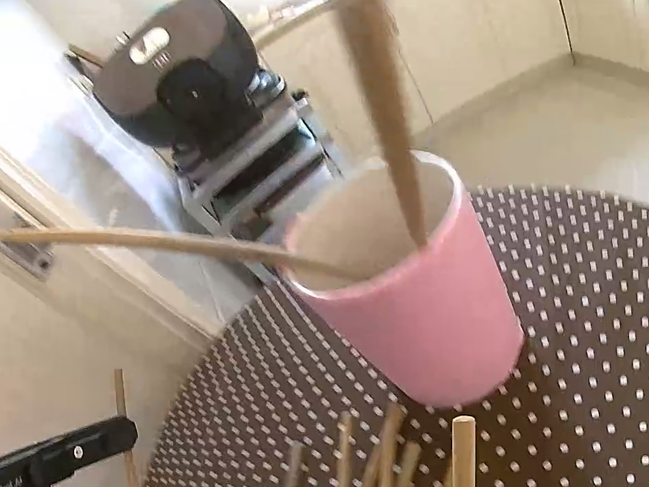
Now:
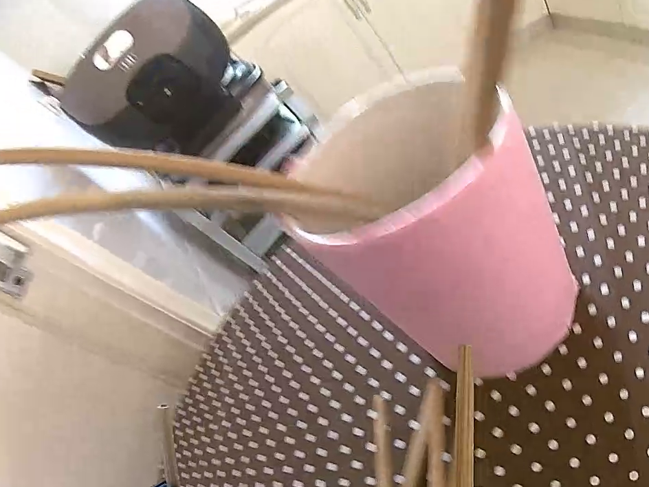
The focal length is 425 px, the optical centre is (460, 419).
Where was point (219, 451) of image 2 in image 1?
[209, 443]
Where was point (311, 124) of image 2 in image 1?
[325, 142]
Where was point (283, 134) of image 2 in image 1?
[298, 149]
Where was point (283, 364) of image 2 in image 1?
[272, 375]
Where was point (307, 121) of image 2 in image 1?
[322, 139]
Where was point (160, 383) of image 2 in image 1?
[161, 375]
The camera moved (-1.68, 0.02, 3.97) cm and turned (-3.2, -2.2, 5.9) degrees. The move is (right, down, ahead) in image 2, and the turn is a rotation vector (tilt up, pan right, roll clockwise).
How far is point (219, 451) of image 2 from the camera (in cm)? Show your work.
Match in image 1: (209, 443)
Lens distortion: too large to triangulate
Estimated depth ≈ 25.1 cm
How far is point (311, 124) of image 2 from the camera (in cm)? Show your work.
Match in image 1: (325, 142)
Lens distortion: too large to triangulate
Estimated depth ≈ 62.5 cm
